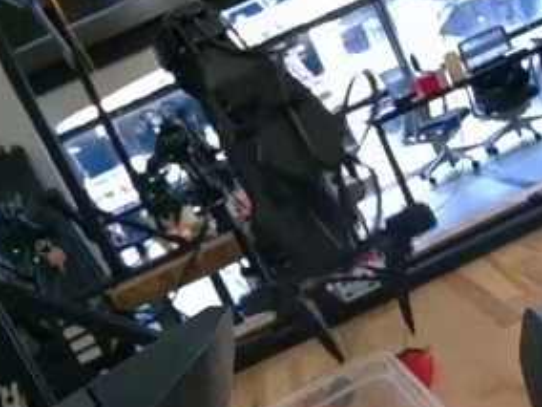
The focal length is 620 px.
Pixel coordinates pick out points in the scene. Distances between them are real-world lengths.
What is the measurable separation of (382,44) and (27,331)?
3.779 m

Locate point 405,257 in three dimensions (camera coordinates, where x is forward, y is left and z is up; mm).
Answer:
(520, -115, -46)

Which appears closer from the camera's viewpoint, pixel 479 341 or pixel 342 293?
pixel 479 341

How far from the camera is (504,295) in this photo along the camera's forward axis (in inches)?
25.26

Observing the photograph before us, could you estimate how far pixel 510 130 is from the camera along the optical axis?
13.570 feet

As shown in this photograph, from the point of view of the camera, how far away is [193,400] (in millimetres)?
80

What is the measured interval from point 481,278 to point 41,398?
55.5 cm

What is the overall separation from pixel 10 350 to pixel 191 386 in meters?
0.773

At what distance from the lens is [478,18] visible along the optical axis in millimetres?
4199

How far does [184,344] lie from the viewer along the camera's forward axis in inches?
3.48

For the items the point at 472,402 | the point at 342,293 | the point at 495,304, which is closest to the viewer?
the point at 472,402

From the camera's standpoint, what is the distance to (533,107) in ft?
13.588

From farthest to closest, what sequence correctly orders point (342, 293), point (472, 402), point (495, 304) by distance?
point (342, 293)
point (495, 304)
point (472, 402)

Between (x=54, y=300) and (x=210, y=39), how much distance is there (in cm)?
38.8

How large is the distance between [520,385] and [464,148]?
3.863 meters

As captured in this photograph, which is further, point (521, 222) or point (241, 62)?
point (521, 222)

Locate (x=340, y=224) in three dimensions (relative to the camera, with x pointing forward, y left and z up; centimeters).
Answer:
(51.5, -5.9, -1.8)

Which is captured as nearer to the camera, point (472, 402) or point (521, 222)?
point (472, 402)

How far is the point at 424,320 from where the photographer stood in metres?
0.672

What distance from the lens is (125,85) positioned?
4.212 metres

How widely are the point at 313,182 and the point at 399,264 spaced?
103 mm

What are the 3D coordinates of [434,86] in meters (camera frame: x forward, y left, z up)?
(4.161, -1.112, 0.790)

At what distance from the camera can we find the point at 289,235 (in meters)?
0.518
